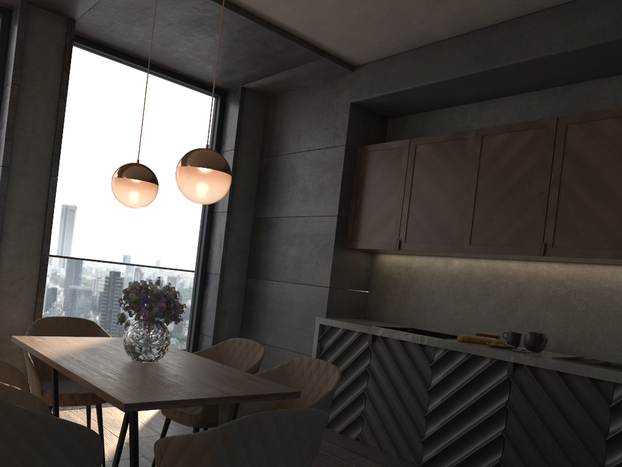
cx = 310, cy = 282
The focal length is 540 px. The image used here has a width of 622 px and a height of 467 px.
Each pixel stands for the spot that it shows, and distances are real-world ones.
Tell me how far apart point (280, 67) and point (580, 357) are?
3.23 metres

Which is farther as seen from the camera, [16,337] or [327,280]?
[327,280]

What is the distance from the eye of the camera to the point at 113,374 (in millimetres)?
2174

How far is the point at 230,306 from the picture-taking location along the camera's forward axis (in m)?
5.26

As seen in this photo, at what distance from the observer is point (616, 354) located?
3.27 m

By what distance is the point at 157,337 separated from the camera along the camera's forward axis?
8.16 feet

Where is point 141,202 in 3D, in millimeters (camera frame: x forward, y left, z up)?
(2786, 879, 418)

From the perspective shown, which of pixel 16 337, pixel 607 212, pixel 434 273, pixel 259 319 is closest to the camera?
pixel 16 337

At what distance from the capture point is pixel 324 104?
4.71 meters

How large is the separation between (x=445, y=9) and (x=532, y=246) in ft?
5.27

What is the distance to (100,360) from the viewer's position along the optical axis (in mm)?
2434

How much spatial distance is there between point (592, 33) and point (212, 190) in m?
2.41

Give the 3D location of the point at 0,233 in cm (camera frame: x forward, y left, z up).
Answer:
(386, 223, 35)

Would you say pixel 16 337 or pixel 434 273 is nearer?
pixel 16 337

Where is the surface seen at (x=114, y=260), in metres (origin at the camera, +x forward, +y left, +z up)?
(4.73, 1.73, 0.20)

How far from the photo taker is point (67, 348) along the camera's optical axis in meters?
2.65

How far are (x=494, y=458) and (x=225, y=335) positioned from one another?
2.86m

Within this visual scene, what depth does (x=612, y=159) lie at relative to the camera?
3058mm

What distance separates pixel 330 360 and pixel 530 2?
2797 mm

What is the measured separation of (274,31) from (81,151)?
1.89 metres

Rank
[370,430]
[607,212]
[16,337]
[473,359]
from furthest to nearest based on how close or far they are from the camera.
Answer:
[370,430] → [473,359] → [607,212] → [16,337]

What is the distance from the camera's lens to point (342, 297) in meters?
4.58

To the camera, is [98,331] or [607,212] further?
[98,331]
